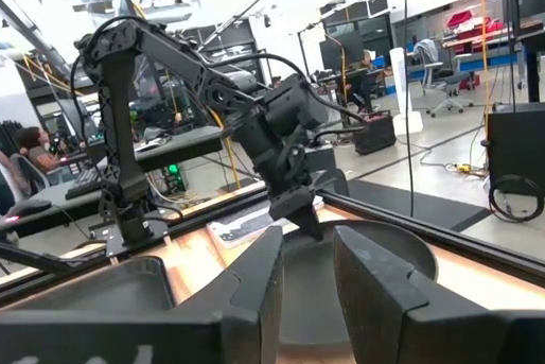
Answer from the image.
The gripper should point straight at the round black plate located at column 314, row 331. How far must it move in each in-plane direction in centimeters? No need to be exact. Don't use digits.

three centimetres right; twenty-three centimetres down

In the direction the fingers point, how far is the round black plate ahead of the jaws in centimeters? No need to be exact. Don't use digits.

nineteen centimetres

